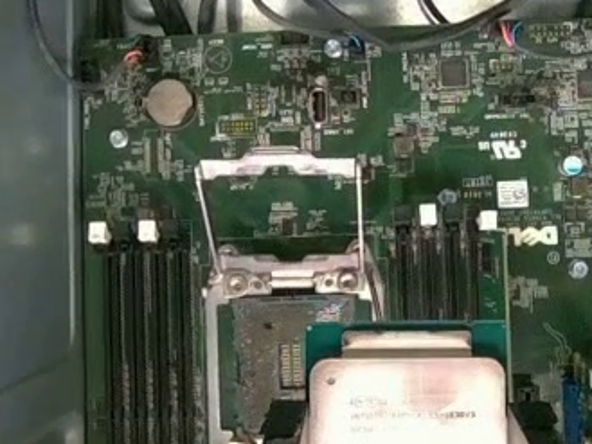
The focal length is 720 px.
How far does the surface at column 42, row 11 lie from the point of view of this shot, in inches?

Estimated at 11.3 in.

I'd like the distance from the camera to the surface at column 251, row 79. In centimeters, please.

Roughly 30.9 cm.

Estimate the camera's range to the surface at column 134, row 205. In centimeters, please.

About 31.7 cm from the camera.

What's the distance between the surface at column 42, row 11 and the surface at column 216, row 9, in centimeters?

7.7 cm

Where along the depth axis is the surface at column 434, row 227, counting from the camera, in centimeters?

It's 29.2 cm away.

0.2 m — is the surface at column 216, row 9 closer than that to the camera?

no

